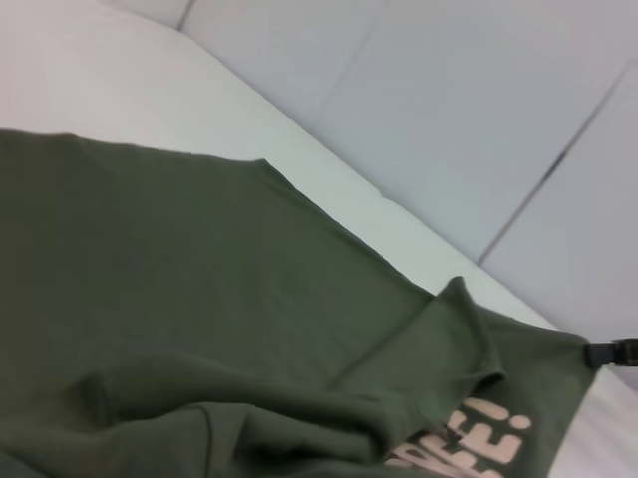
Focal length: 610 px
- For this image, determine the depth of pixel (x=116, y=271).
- 0.368 metres
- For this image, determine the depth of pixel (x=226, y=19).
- 1.136 metres
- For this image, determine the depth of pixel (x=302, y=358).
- 0.400 metres
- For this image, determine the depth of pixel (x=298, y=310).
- 0.453 metres
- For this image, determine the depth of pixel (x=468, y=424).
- 0.446 metres
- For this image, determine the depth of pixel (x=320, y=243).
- 0.586 metres
